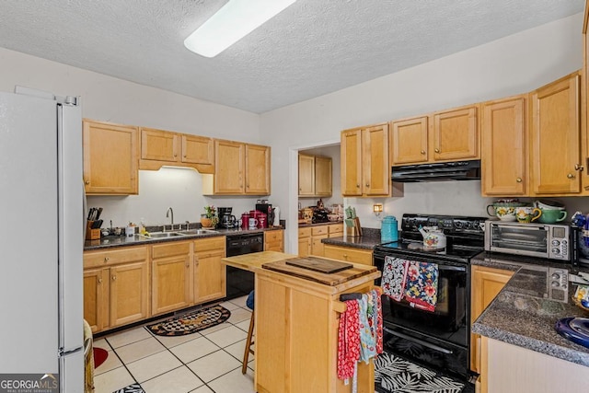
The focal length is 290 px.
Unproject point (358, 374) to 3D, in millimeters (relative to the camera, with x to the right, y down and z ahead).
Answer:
(403, 1119, 1850)

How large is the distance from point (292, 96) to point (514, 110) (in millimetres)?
2684

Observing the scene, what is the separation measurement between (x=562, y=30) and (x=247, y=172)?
148 inches

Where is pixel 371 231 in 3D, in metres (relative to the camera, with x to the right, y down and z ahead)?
(0.93, 0.42, 3.55)

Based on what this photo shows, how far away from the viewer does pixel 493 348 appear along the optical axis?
111 centimetres

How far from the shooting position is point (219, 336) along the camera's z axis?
3.02 meters

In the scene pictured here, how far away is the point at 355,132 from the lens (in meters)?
3.33

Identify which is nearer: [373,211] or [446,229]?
[446,229]

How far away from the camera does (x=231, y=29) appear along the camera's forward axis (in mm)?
2209

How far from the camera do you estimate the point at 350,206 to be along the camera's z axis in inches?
148

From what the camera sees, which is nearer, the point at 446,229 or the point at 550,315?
the point at 550,315

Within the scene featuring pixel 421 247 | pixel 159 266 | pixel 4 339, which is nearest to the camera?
pixel 4 339

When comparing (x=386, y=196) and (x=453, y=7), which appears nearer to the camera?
(x=453, y=7)

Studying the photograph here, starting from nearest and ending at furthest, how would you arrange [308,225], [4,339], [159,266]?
[4,339] < [159,266] < [308,225]

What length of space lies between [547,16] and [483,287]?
2.18 metres

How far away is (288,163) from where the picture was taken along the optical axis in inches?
183

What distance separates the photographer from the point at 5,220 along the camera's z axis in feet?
3.34

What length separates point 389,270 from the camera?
2637 mm

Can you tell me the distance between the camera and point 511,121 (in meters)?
2.33

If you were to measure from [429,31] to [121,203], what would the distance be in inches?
149

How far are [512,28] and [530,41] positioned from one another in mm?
198

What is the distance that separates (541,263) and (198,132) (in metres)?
4.17

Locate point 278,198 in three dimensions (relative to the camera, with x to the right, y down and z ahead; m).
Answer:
(-0.26, 0.03, 4.80)
